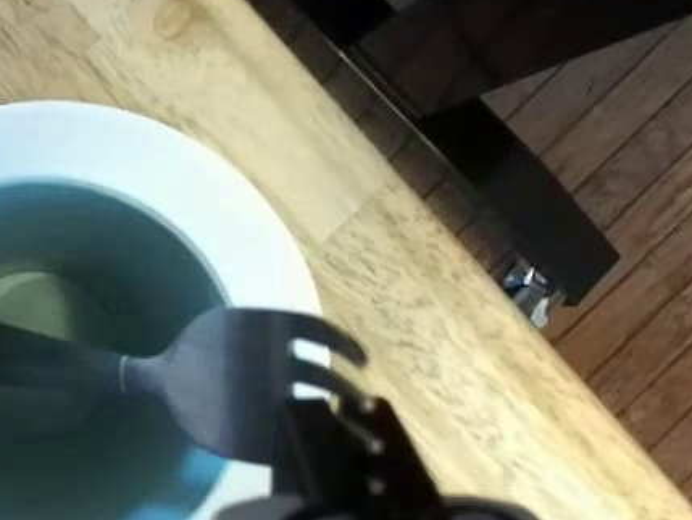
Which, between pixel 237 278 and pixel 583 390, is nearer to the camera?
pixel 237 278

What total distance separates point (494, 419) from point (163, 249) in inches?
5.03

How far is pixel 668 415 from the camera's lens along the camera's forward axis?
1.52m

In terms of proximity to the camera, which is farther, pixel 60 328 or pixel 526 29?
pixel 526 29

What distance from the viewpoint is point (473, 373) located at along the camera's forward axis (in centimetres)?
41.2

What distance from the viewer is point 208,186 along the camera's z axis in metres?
0.37

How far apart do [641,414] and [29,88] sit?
48.92 inches

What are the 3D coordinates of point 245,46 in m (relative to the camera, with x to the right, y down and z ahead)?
(-0.034, -0.070, 0.394)

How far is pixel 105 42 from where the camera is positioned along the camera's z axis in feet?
1.25

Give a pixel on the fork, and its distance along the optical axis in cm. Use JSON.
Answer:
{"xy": [213, 377], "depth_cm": 18.7}

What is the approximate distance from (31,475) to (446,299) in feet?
0.49

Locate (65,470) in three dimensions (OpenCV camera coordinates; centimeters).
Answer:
(-8.5, 6.4, 34.9)

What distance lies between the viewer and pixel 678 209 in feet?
4.98

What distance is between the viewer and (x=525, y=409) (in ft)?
1.37

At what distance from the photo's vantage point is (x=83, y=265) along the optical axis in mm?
375

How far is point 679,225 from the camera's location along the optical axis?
151.7cm

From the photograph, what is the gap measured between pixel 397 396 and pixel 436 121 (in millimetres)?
860

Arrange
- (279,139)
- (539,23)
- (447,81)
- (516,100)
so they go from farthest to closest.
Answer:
(516,100) > (447,81) > (539,23) > (279,139)

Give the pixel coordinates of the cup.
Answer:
(36, 491)
